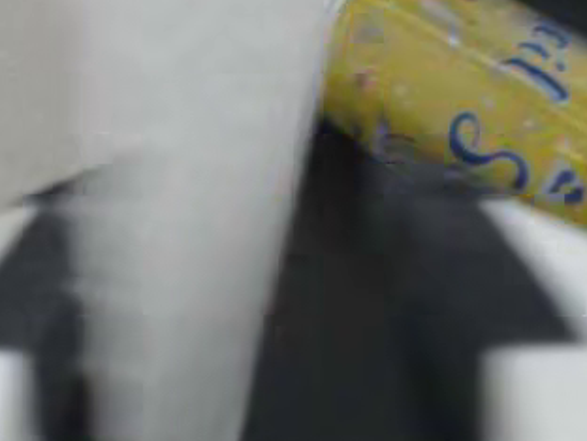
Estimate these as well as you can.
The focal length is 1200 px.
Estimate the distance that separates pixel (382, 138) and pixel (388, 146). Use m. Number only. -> 0.003
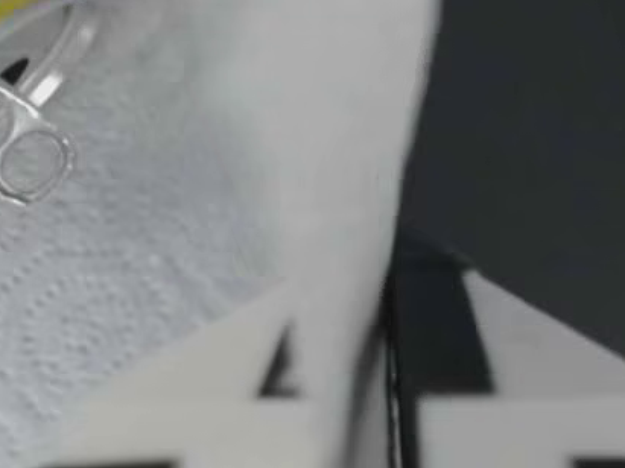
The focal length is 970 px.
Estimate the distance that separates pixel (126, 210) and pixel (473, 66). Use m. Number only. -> 0.079
